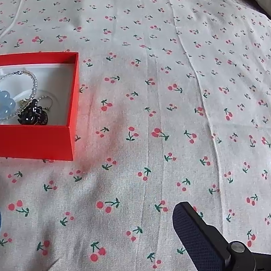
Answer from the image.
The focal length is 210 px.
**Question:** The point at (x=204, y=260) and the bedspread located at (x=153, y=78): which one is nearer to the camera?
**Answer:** the point at (x=204, y=260)

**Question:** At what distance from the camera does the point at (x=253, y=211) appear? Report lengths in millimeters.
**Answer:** 186 mm

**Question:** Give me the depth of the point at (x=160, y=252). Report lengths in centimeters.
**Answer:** 15.2 cm

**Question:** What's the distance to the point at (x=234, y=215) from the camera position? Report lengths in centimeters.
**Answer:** 18.0 cm

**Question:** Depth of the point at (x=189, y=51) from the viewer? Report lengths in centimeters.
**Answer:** 30.8 cm

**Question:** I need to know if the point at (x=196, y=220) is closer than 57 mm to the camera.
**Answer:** no

